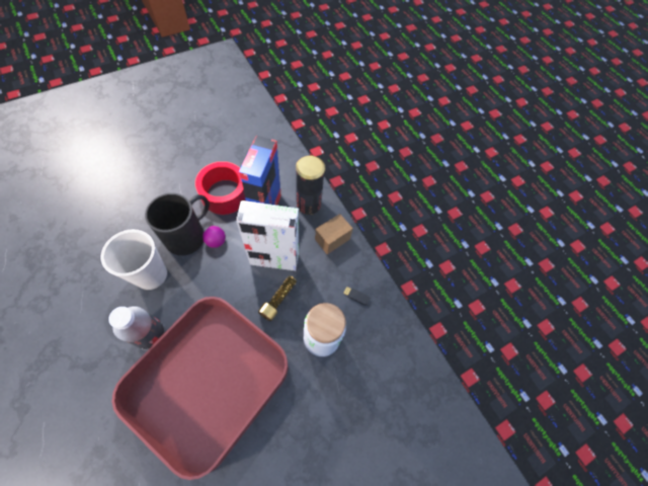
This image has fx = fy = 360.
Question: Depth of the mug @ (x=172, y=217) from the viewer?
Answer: 28.5in

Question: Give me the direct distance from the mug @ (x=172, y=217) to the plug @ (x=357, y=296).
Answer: 15.6in

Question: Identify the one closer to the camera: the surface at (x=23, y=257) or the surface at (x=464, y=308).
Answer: the surface at (x=23, y=257)

